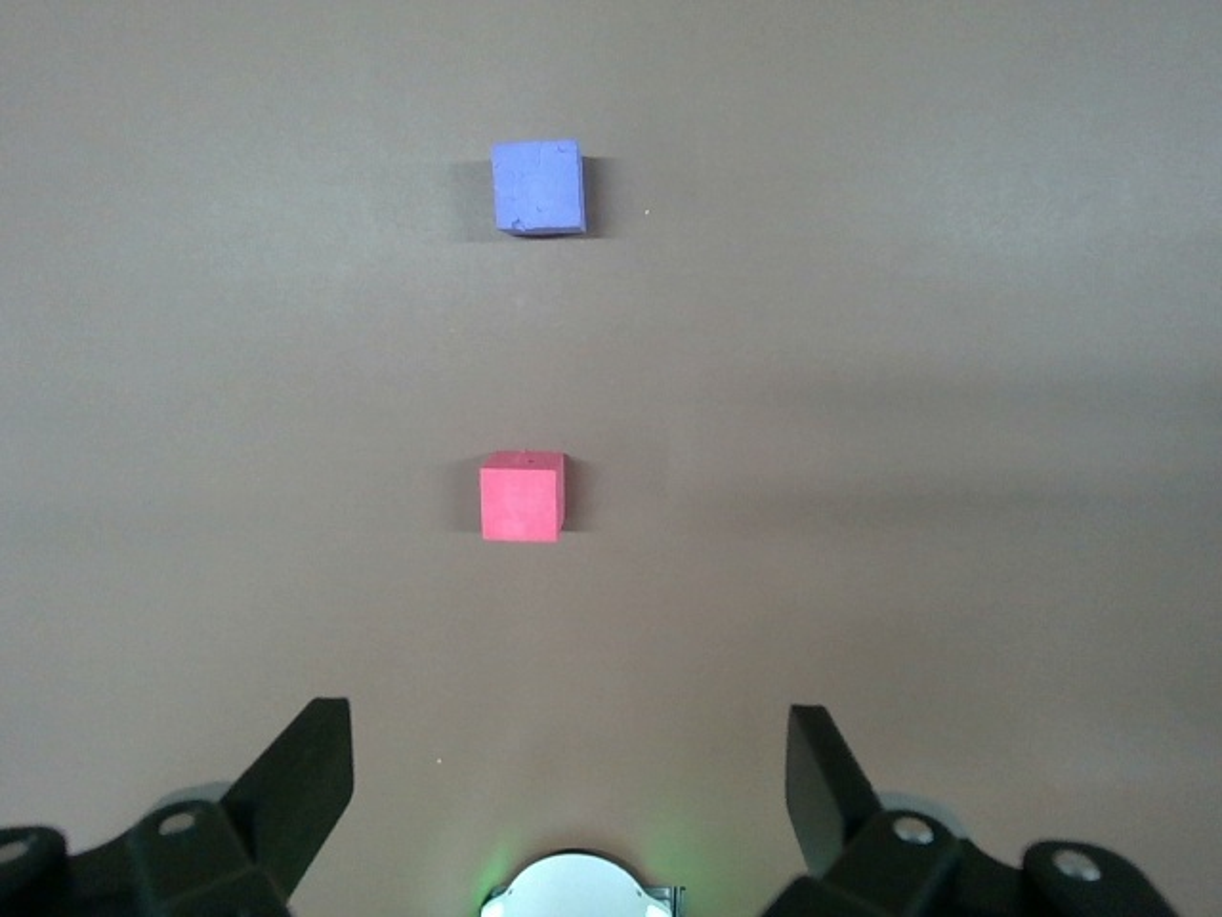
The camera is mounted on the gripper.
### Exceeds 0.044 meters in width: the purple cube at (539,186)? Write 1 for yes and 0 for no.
1

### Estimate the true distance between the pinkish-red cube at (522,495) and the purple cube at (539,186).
approx. 0.230 meters

